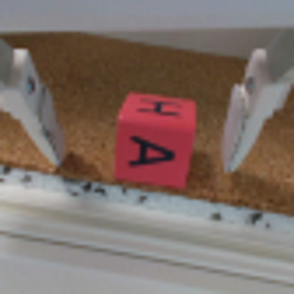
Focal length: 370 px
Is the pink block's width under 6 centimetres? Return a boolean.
True
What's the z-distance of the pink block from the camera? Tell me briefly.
About 16.2 centimetres.
